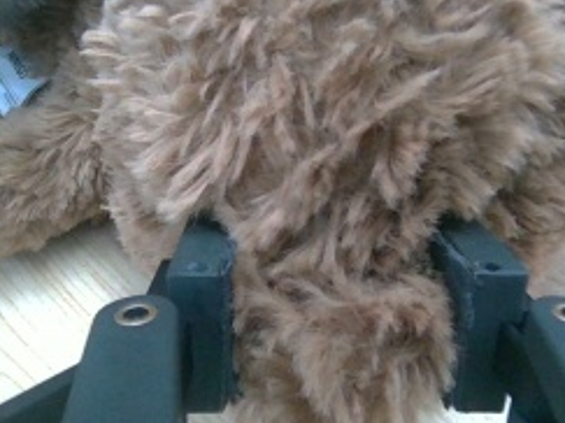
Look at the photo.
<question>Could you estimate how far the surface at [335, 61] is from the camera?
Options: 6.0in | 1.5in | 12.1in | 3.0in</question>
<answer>3.0in</answer>
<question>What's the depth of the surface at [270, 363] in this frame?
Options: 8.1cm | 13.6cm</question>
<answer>8.1cm</answer>
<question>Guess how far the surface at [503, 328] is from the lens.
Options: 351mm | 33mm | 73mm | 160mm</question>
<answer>73mm</answer>
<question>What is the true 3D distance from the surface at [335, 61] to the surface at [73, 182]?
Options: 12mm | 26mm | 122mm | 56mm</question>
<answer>122mm</answer>
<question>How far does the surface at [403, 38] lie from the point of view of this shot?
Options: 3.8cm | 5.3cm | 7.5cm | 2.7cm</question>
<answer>7.5cm</answer>
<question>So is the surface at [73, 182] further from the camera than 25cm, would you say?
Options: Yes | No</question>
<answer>No</answer>
